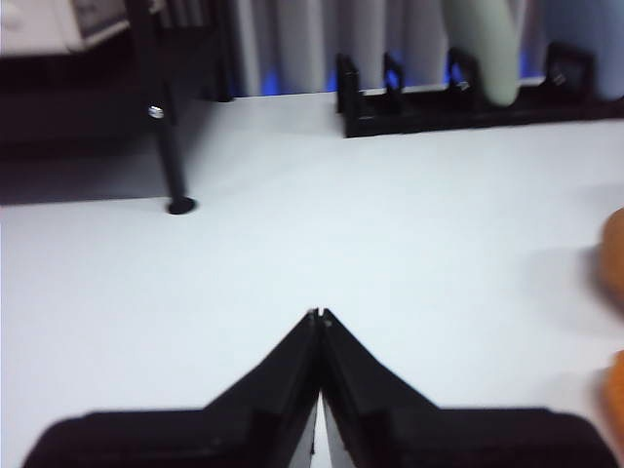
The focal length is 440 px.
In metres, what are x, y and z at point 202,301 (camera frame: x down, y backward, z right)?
(0.046, -0.300, -0.079)

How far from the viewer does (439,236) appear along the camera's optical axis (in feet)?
1.18

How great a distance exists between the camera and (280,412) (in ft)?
0.24

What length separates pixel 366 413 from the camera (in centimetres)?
7.1

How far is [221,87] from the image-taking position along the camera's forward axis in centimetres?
71.4

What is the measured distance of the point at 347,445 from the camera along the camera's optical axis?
0.08 meters

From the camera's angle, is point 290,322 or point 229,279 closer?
point 290,322

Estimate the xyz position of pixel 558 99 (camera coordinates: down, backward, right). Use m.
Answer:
(-0.179, -0.591, 0.317)

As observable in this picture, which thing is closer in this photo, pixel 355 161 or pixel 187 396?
pixel 187 396

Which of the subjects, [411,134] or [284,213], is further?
[411,134]

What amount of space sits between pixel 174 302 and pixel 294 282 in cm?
8.3

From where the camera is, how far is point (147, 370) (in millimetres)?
253

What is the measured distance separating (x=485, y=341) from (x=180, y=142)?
17.24 inches

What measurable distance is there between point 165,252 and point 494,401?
0.841ft

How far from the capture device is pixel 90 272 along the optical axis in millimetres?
332

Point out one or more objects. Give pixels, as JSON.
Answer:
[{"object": "potato", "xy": [614, 257]}]

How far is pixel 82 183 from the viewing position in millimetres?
463

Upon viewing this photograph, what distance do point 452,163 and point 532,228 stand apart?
14.0cm
